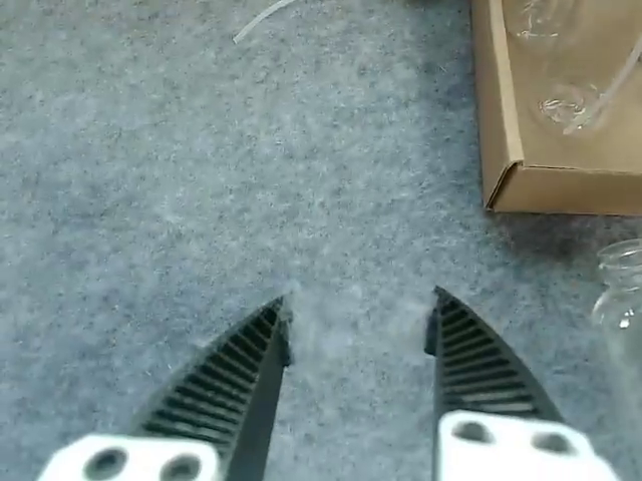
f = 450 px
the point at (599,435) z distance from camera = 0.170 meters.
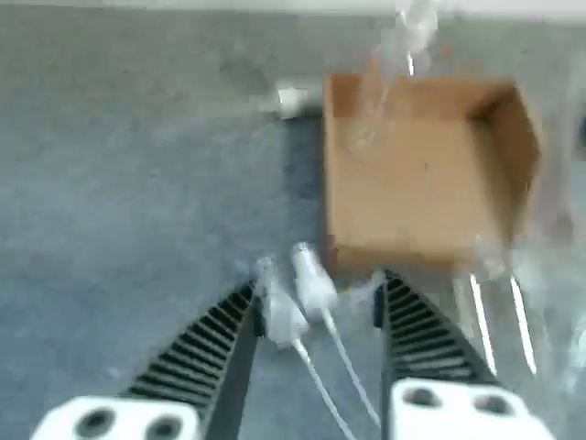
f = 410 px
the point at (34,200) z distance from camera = 0.293 meters.
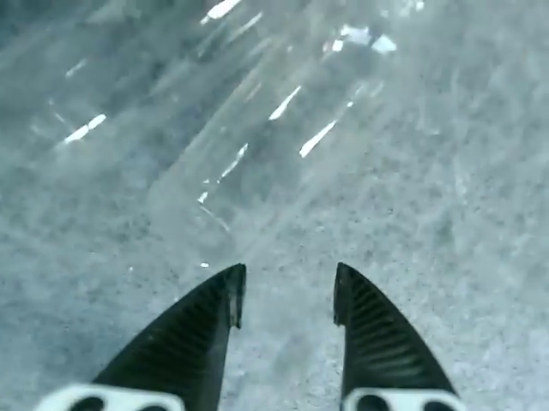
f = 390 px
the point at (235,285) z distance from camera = 0.116 meters.
